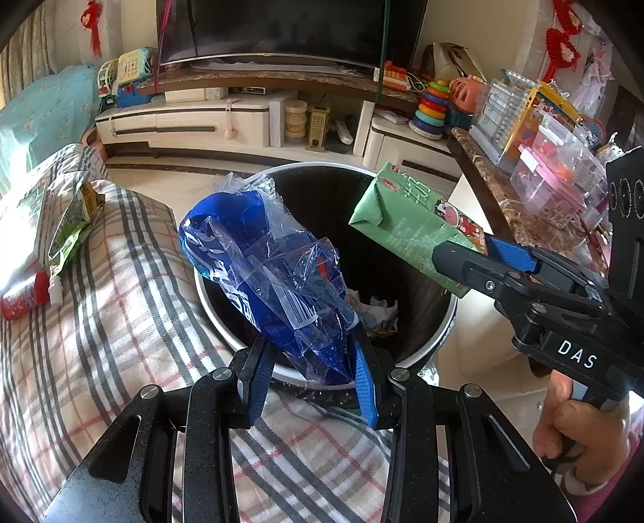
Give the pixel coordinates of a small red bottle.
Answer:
[26,298]

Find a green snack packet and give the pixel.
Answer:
(74,226)

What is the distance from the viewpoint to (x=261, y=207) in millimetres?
92

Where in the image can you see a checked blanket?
(99, 342)

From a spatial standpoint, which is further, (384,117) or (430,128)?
(384,117)

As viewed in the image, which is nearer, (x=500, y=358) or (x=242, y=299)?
(x=242, y=299)

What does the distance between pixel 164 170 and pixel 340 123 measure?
0.900 metres

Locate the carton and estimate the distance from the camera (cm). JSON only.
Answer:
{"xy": [407, 229], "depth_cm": 12.8}

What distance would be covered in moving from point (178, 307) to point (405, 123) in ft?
3.314

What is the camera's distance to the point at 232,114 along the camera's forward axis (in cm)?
84.7

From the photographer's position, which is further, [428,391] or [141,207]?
[141,207]

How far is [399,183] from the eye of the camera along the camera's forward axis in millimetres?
130

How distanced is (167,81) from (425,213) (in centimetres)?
125.0

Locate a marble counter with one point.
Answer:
(525, 226)

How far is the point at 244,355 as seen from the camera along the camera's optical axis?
8.7 cm

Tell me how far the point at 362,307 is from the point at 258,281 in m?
0.174

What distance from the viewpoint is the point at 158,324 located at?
142 millimetres

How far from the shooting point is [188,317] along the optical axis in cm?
15.0

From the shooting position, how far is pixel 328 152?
0.994 meters

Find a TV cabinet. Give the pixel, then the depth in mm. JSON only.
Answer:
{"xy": [200, 124], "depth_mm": 887}

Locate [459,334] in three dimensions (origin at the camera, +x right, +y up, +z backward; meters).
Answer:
(0.357, -0.188, -0.558)

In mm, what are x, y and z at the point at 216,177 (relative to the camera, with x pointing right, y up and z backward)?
(-467, 377, -998)

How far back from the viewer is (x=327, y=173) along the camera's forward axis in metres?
0.237
